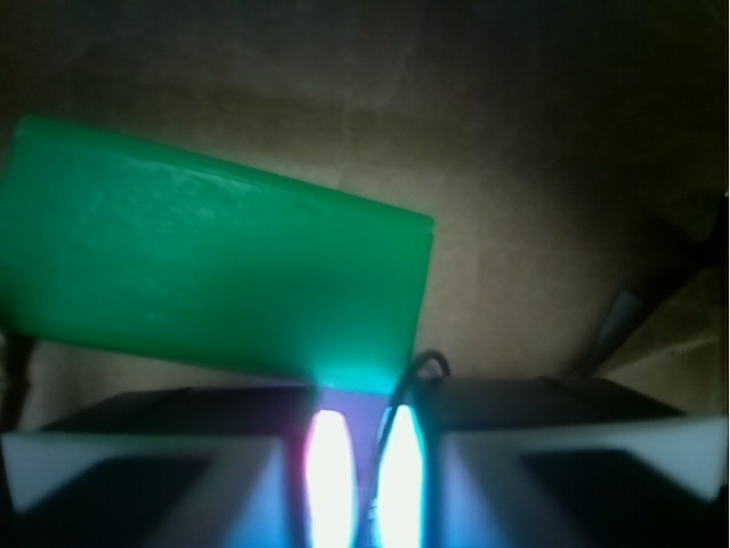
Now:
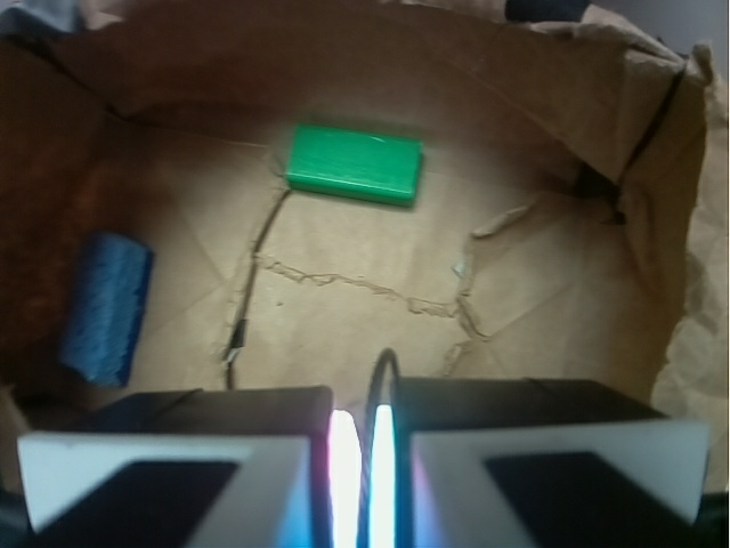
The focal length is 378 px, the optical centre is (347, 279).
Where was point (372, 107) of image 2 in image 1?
[275, 61]
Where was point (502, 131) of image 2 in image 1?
[594, 133]
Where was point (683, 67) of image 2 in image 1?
moved
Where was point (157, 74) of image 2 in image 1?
out of view
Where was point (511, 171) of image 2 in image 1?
[599, 220]
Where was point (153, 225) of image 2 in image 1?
out of view
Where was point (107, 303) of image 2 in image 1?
out of view
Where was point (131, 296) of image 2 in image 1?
out of view
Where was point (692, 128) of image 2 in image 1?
on the gripper
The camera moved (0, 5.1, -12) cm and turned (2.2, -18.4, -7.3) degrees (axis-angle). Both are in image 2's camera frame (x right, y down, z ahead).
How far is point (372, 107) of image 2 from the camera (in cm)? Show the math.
Match in image 1: (275, 61)
Lens distortion: small
Without the rotation = (275, 61) rotated by (-2.2, 18.4, 7.3) degrees = (424, 80)
Shift in x = 424 − 372 = 52 px
Pixels from centre = 424 − 347 = 77 px
Depth = (focal length × move right − pixels from centre × move ahead) ÷ shift = (378 × 0 − 77 × (-12)) ÷ 52 = (0 − (-924)) ÷ 52 = 924 ÷ 52 = 17.8 cm
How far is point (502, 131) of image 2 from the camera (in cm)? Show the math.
Match in image 1: (594, 133)
Lens distortion: too large to triangulate
Depth by eye ≈ 17.3 cm
